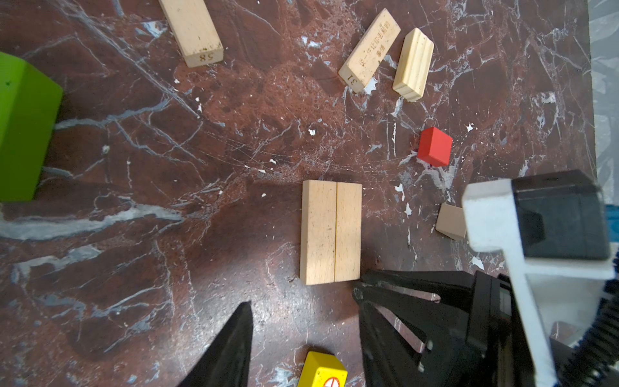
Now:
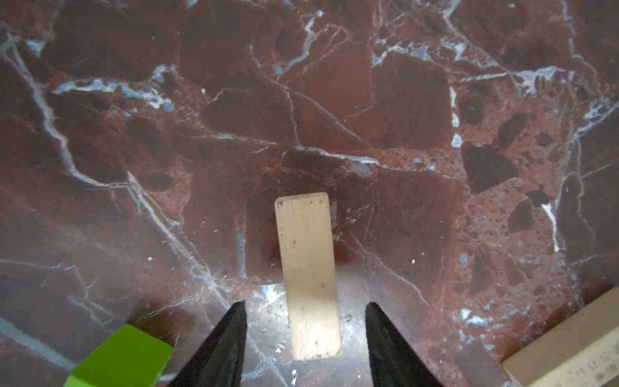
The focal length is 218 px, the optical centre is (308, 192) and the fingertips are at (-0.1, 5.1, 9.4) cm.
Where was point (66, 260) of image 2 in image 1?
out of view
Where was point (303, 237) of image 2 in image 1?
out of view
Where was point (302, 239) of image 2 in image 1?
out of view
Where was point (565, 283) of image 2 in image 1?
[351, 17]
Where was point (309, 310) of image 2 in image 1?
[185, 12]
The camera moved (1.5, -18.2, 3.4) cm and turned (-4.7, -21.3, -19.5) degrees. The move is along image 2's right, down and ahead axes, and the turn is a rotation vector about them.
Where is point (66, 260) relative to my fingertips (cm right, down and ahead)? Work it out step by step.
In image 1: out of view, so can't triangulate
Depth by eye ~ 11.3 cm
Right of the camera ~ -12.6 cm
Down from the camera ~ 3.3 cm
Offset = (right, down, depth) - fingertips = (-12.6, 3.3, 11.3) - (-0.1, 5.1, 9.4) = (-12.5, -1.8, 1.9) cm
Between the fingers? no
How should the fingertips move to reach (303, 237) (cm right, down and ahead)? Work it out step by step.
In image 1: out of view, so can't triangulate
Depth by eye ~ 10.0 cm
Right of the camera ~ -0.2 cm
Down from the camera ~ 1.9 cm
Offset = (right, down, depth) - fingertips = (-0.2, 1.9, 10.0) - (-0.1, 5.1, 9.4) = (-0.1, -3.2, 0.6) cm
Between the fingers? no
